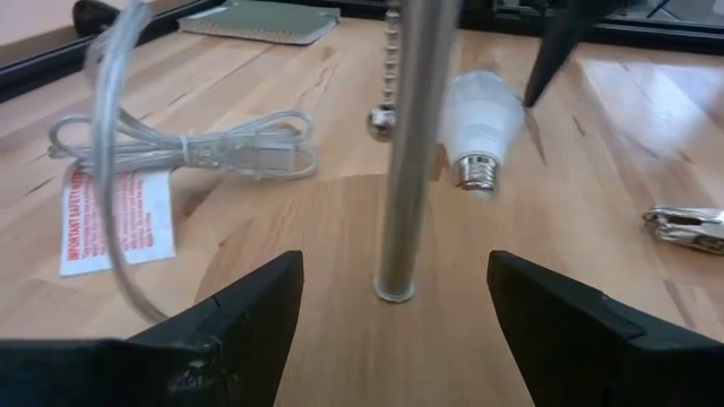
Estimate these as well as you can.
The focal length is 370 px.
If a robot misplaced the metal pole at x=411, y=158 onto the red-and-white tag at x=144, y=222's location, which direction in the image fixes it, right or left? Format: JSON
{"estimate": "right"}
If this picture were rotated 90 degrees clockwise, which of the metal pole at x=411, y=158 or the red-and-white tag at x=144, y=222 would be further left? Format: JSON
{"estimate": "the red-and-white tag"}
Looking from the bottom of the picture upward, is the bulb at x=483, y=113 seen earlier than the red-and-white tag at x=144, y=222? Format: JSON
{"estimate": "no"}
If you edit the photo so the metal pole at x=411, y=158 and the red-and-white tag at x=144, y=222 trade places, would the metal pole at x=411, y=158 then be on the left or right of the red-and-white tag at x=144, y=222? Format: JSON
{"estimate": "left"}
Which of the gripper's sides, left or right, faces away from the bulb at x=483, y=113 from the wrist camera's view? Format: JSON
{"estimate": "left"}
